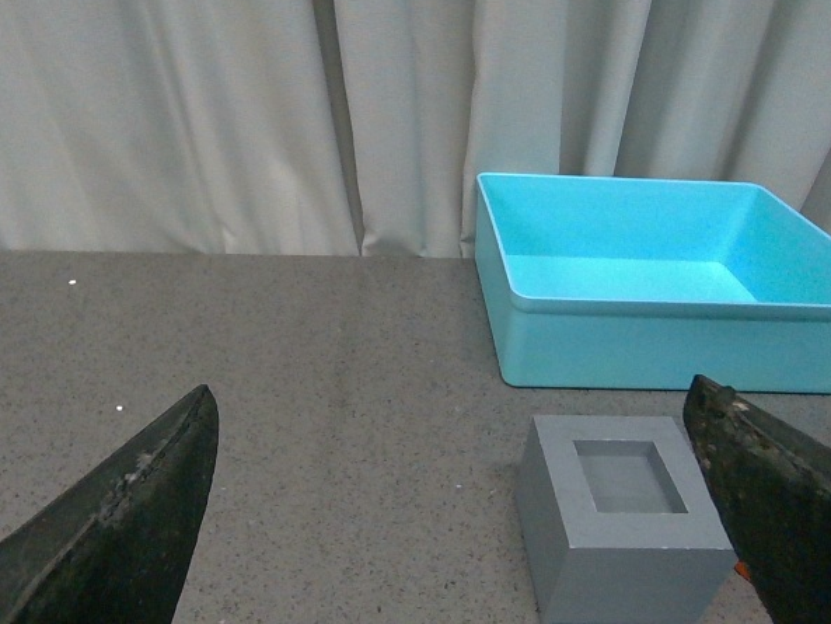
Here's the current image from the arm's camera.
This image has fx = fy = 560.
In image space, the end effector points at the gray cube after moving down.
The estimated depth of the gray cube from the camera is 11.1 inches.
The side offset from the fingertips to the gray cube works out to 4.2 inches right.
